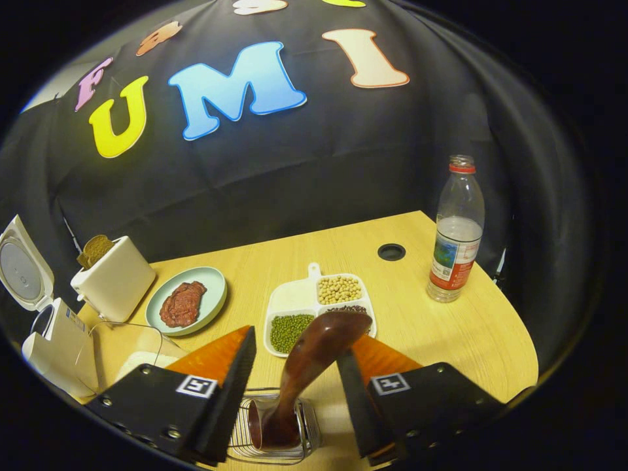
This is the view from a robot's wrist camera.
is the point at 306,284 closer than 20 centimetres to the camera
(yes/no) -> no
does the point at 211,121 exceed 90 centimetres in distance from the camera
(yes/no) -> no
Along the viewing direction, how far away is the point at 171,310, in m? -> Looks like 0.320 metres.
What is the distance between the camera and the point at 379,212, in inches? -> Its depth is about 21.8 inches.
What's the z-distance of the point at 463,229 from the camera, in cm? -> That's 19.0 centimetres.
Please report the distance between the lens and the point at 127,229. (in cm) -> I'd say 54.7 centimetres.
